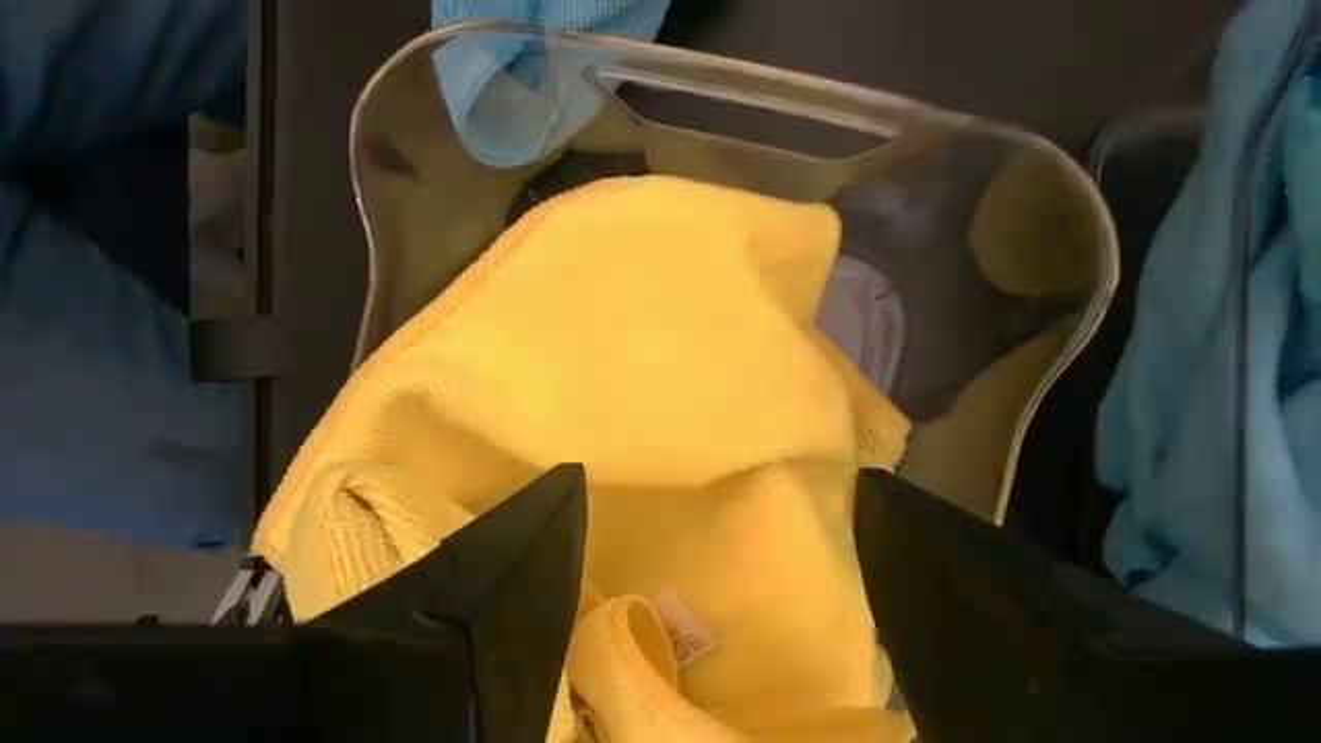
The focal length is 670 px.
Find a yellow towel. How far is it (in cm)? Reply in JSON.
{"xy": [622, 351], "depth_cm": 16.6}
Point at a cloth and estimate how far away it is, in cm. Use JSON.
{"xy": [1167, 440], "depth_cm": 19.0}
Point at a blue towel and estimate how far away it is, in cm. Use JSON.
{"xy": [521, 100], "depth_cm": 23.4}
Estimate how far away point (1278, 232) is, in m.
0.162
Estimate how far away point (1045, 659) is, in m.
0.061
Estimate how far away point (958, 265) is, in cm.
24.7
